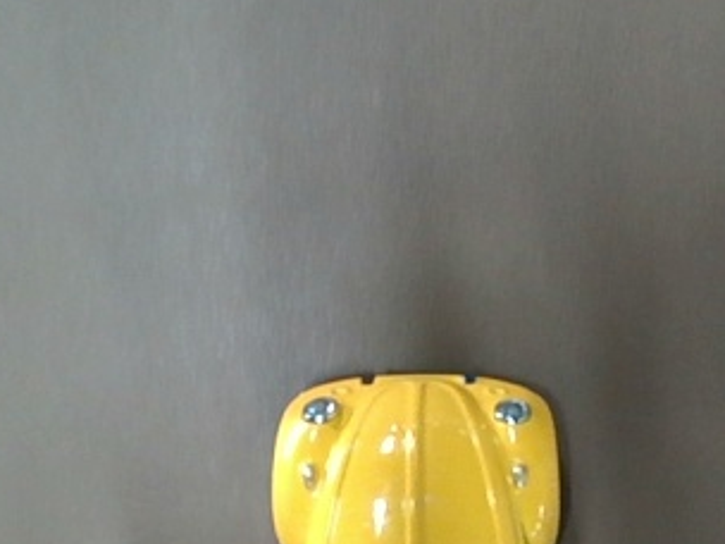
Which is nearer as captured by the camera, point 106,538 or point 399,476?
point 399,476

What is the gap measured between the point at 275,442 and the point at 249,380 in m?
0.02

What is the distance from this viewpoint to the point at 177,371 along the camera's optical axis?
0.17 meters

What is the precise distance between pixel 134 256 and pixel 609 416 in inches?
3.50

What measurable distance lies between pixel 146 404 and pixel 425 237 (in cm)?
5.8

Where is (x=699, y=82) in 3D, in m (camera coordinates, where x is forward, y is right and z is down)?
(0.159, 0.059, -0.033)

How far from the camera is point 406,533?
136mm

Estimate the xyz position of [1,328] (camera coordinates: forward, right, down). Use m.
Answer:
(0.172, -0.064, 0.010)

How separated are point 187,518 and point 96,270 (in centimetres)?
4.7

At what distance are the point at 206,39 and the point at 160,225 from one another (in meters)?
0.03

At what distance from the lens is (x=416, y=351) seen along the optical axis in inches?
6.46

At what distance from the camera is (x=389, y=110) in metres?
0.17

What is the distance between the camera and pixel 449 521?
0.14 m

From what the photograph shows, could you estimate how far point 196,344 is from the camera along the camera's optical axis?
6.62 inches

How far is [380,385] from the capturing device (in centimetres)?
15.1

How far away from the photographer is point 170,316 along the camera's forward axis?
16.9cm

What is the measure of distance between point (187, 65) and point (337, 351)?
56 mm

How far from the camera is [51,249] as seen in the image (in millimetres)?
171

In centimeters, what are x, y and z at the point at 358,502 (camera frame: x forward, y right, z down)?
(13.9, 0.0, 3.5)

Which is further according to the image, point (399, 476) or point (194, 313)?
point (194, 313)

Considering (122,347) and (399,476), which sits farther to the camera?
(122,347)
